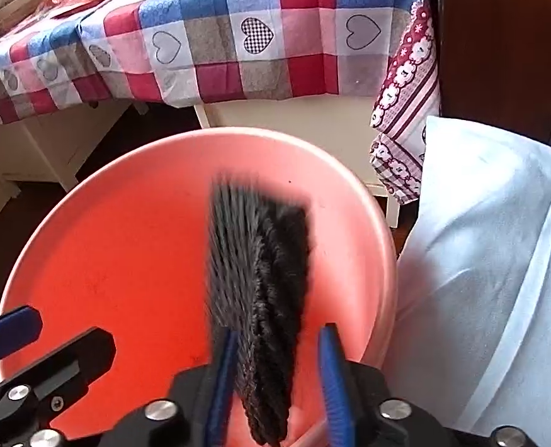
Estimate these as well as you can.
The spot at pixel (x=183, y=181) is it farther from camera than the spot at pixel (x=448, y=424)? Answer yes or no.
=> Yes.
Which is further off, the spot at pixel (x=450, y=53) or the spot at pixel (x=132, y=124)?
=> The spot at pixel (x=132, y=124).
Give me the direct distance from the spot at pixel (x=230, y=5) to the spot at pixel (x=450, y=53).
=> About 11.9 inches.
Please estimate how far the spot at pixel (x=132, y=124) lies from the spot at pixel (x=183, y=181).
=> About 44.0 inches.
